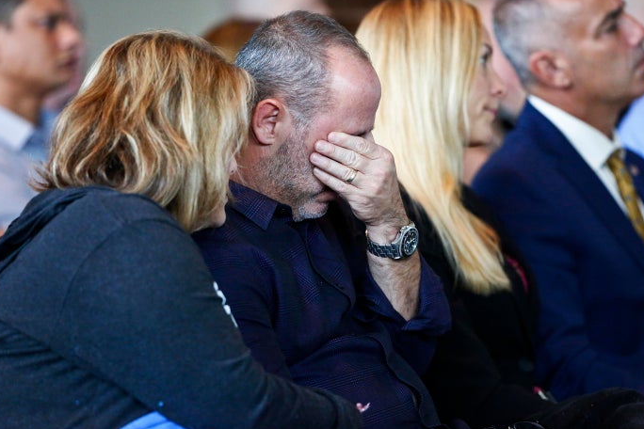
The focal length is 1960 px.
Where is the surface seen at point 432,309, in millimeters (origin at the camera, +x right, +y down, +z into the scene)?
(220, 190, 3882)

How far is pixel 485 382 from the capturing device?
4355mm

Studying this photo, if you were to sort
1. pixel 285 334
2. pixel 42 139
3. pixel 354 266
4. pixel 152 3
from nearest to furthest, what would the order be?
pixel 285 334 → pixel 354 266 → pixel 42 139 → pixel 152 3

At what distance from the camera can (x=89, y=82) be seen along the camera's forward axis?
3.12m

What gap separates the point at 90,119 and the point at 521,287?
2233mm

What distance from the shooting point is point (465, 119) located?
5057 mm

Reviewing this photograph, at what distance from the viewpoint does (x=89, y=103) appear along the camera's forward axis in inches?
119

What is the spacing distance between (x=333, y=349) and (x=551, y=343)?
6.22ft

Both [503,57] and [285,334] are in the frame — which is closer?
[285,334]

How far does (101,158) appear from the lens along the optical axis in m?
2.94

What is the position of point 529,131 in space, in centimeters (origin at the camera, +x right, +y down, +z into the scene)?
(63, -25, 596)

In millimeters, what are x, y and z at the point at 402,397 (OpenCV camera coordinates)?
(145, 329, 3515)

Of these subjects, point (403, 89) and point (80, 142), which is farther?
point (403, 89)

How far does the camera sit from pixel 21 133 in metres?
7.06

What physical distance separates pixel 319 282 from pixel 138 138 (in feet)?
2.30

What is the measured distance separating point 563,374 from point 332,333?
1830mm

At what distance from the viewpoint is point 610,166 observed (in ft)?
20.3

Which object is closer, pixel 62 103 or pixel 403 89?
pixel 403 89

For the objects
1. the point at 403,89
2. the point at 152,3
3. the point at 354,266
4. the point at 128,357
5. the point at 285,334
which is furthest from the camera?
the point at 152,3

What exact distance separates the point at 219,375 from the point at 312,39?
3.37ft

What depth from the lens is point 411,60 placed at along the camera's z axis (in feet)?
16.3

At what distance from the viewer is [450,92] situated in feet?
16.3

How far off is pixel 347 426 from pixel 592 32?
12.0ft
